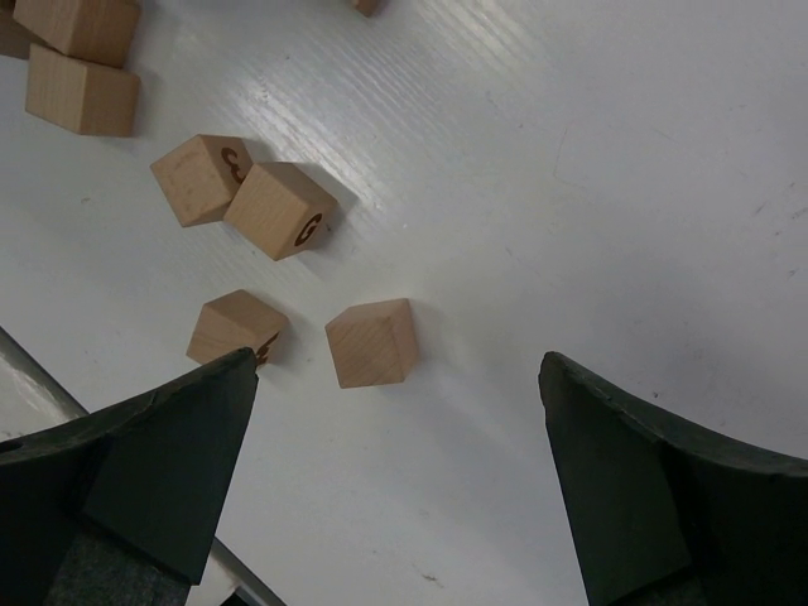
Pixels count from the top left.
[request] If the next step is backing off from the plain cube located at column 200, row 177, which way, left or right in the camera image, should the gripper head?
[reply] right
[request] If this photo were placed immediately to the right of another photo, would the plain block located at column 85, row 97 be closer to the join than to this photo's outer edge?
[reply] yes
[request] If the plain block located at column 85, row 97 were pushed sideways until it fit snugly against the blank-faced block located at column 371, row 337, which way would it travel in the photo, left or right?
[reply] right
[request] To decrease the gap between the blank-faced block located at column 371, row 337 and the plain cube located at column 200, row 177 by moving only the blank-faced block located at column 371, row 337, do I sweep it right or left in the image?
[reply] left
[request] Discarding the one that sits lower in the picture, which of the blank-faced block located at column 371, row 337 or the plain cube located at column 200, row 177 is kept?
[reply] the plain cube
[request] In a top-to-bottom list of what's in the photo, would the plain cube located at column 200, row 177 be placed after the blank-faced block located at column 371, row 337?
[reply] no
